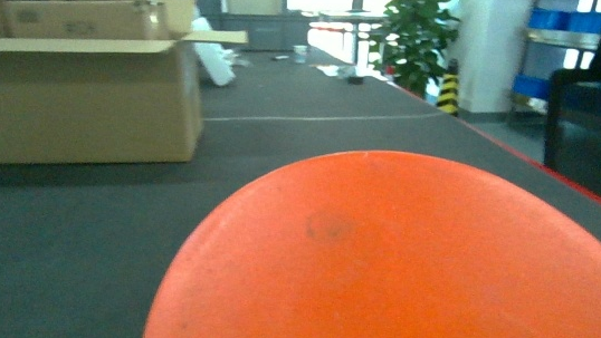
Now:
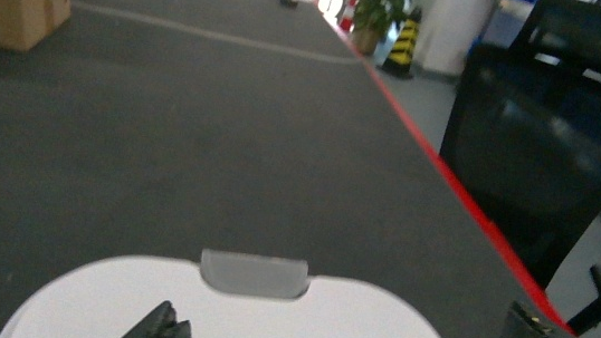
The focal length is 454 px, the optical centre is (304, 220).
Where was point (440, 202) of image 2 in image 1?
[587, 210]
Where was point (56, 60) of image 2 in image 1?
[213, 162]
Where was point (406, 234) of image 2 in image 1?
hidden
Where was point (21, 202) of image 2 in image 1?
hidden
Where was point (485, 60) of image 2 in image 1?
[566, 84]
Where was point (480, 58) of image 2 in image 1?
[561, 83]
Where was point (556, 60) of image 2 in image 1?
out of view
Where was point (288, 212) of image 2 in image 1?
hidden
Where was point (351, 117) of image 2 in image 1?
[465, 158]
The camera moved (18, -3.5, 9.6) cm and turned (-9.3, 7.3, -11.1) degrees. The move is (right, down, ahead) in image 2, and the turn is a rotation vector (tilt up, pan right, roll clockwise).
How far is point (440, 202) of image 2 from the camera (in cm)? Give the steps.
Same point in image 1: (587, 210)
Lens distortion: small
Corrected for the turn = (587, 210) rotated by (9.3, -7.3, 11.1) degrees = (518, 185)
Disparity in x = 518 - 440 = 78 px
Pixels from centre = 518 - 304 = 214 px
Depth = (focal length × move right - pixels from centre × move ahead) / disparity = (454 × 18 - 214 × 9.6) / 78 = (8172 - 2054.4) / 78 = 6117.6 / 78 = 78.4 cm
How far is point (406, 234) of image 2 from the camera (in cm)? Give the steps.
Same point in image 1: hidden, so can't triangulate
Estimated depth ≈ 66.7 cm
